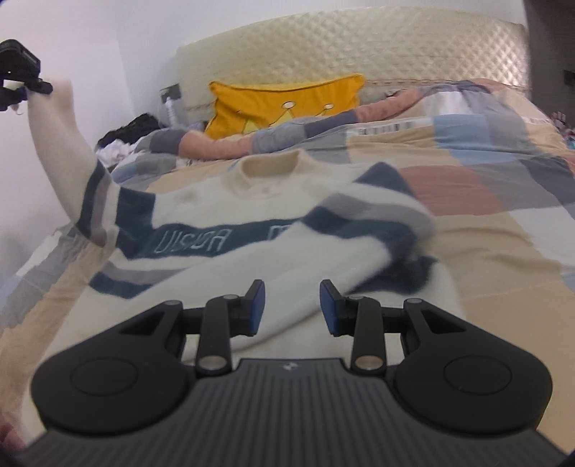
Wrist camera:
**Question:** What is the depth value of the quilted headboard at (359, 46), in cm? Answer in a sentence.
**Answer:** I'd say 93 cm.

**Question:** What is the depth value of the patchwork quilt at (484, 216), in cm? Answer in a sentence.
**Answer:** I'd say 33 cm.

**Question:** What is the depth value of the yellow crown pillow at (283, 104), in cm? Answer in a sentence.
**Answer:** I'd say 97 cm.

**Question:** What is the depth value of the point at (389, 160), in cm? Answer in a sentence.
**Answer:** I'd say 56 cm.

**Question:** What is the depth value of the point at (258, 160), in cm? Answer in a sentence.
**Answer:** I'd say 55 cm.

